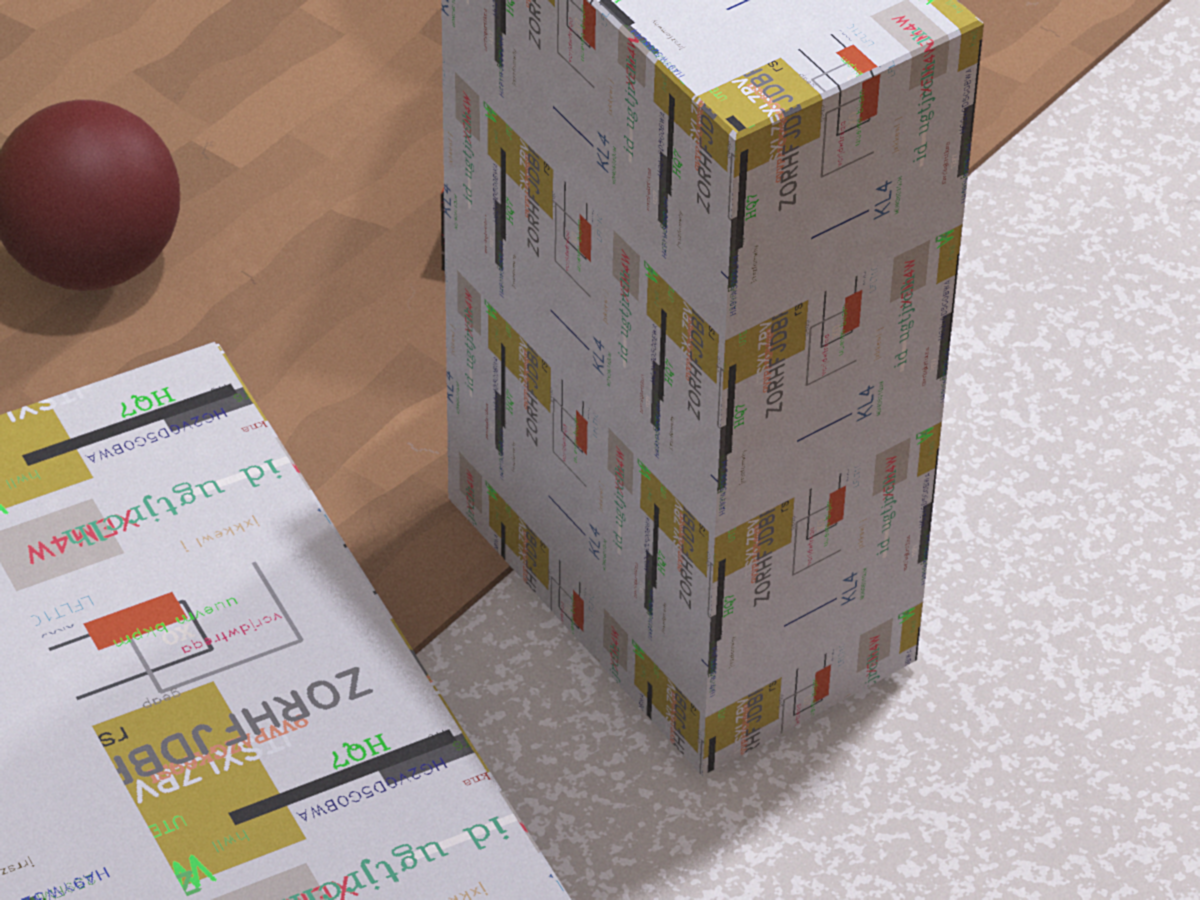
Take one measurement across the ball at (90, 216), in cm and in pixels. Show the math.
Actual size ≈ 4.4 cm
Edges: (90, 99), (90, 290)
Size in the image = 290 − 99 = 191 px
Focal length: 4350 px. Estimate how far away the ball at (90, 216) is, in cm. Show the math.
Distance from the camera = focal length × actual size ÷ size in the image = 4350 × 4.4 ÷ 191 = 100.2 cm
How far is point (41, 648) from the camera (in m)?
0.92
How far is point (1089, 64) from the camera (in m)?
1.08
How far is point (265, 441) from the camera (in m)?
0.96
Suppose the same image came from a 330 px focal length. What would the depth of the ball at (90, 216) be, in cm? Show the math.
Distance from the camera = focal length × actual size ÷ size in the image = 330 × 4.4 ÷ 191 = 7.6 cm
